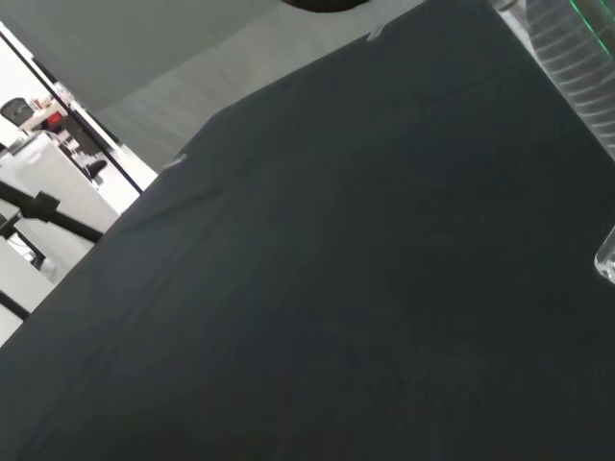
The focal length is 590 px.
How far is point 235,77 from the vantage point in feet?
5.706

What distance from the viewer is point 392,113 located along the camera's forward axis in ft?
1.785

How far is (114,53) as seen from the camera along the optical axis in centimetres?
180.1

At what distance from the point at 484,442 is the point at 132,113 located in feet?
6.406

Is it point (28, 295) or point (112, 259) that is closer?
point (112, 259)

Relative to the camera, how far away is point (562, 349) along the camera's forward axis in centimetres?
24.0

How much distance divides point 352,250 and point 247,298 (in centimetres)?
8.9

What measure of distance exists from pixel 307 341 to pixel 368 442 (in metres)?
0.093

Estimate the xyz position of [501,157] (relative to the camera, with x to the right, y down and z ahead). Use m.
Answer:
(0.122, -0.048, 0.378)

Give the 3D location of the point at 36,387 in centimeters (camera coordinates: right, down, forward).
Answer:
(-24.2, 13.9, 52.4)

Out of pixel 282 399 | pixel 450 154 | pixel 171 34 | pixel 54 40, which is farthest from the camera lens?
pixel 54 40

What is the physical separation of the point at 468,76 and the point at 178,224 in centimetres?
34.4

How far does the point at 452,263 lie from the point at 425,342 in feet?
0.181

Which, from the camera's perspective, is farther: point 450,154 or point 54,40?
point 54,40

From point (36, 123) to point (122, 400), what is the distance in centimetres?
342.0

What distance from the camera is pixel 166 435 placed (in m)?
0.351

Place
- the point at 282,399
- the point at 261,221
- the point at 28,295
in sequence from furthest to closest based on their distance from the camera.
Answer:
the point at 28,295
the point at 261,221
the point at 282,399

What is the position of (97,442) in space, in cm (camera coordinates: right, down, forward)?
(-14.0, 14.0, 39.1)

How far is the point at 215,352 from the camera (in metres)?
0.393

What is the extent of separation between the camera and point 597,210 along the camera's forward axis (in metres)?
0.290

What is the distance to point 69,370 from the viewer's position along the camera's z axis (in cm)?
51.1

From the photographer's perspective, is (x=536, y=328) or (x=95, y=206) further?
(x=95, y=206)

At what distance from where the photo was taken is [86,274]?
0.712m
